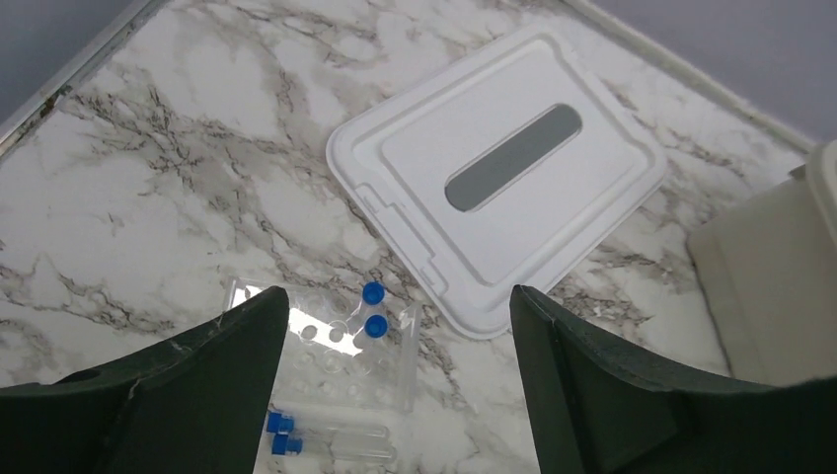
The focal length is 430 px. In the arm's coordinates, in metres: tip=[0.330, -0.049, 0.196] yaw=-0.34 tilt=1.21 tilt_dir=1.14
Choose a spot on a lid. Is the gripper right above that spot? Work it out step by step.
Lid: pixel (500, 163)
Spot straight below the gripper: (366, 332)
Offset right in the picture ≈ 0.120 m
Offset up in the picture ≈ 0.158 m
Picture right, in the arm's axes = (cos(yaw), sin(yaw)) = (cos(-0.34), sin(-0.34)) = (0.943, -0.333)
Picture up, in the arm's axes = (-sin(yaw), cos(yaw)) = (0.333, 0.943)
Move = offset right * picture right + offset up * picture up = 0.120 * (0.943, -0.333) + 0.158 * (0.333, 0.943) = (0.166, 0.109) m
Goal = tip + move = (0.330, -0.049) + (0.166, 0.109) = (0.496, 0.060) m
Length of the move = sqrt(0.166^2 + 0.109^2) = 0.199 m
Lined up (within 0.02 m)? 0.199 >= 0.02, so no
